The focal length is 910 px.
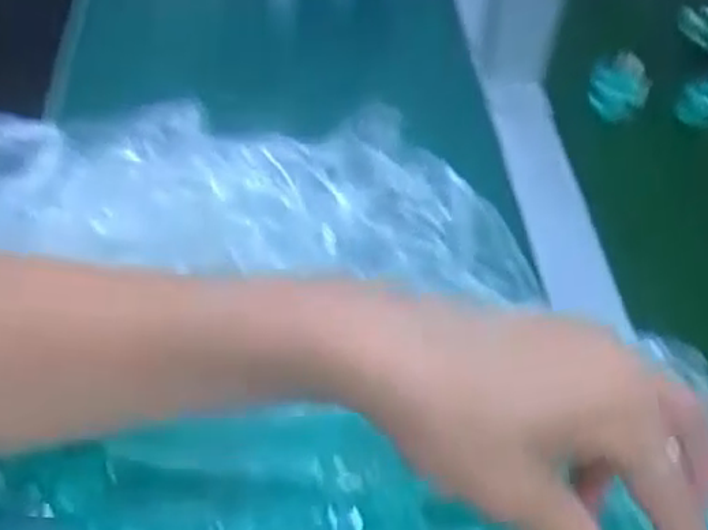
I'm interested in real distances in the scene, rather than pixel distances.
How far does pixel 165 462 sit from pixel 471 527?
121 mm

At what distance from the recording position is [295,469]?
1.168 ft

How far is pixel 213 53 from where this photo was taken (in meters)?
1.004

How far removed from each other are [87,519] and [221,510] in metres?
0.050

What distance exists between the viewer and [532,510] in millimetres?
287

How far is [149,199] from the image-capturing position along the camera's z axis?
1.256 ft

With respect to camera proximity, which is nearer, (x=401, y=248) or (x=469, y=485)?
(x=469, y=485)

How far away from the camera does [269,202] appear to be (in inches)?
15.22

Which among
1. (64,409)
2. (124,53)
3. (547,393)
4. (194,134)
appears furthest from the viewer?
(124,53)

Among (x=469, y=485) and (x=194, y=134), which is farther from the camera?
(x=194, y=134)

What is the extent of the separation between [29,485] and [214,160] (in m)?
0.148

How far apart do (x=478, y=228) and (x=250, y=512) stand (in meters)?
0.171

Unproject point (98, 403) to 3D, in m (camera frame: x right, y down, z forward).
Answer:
(-0.086, 0.047, 0.305)

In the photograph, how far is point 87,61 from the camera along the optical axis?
111.8 cm

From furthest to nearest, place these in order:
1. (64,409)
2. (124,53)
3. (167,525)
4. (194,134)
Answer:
(124,53) > (194,134) > (167,525) > (64,409)

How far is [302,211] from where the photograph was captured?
392 millimetres

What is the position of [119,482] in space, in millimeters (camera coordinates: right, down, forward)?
(-91, 84, 351)

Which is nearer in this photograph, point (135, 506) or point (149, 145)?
point (135, 506)

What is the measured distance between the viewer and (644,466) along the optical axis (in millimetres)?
286

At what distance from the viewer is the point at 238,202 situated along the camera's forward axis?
38.7 cm

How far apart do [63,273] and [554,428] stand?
0.171 meters

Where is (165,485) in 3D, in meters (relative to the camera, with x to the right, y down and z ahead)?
(-0.073, 0.086, 0.354)

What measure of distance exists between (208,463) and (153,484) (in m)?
0.022
